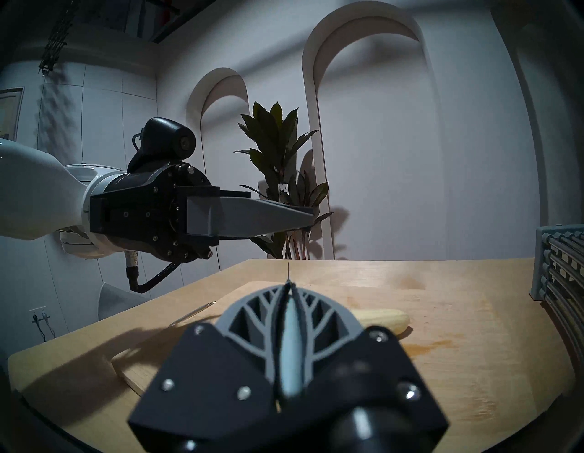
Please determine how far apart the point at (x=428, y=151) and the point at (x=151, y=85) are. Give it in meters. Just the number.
2.79

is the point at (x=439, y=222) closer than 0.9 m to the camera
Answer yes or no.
no

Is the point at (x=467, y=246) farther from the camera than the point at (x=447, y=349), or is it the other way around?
point at (x=467, y=246)

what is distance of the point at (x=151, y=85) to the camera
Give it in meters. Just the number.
2.18

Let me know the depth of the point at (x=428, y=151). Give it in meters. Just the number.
1.32

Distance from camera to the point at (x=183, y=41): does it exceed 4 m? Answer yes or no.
no

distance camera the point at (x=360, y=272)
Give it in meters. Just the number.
0.42

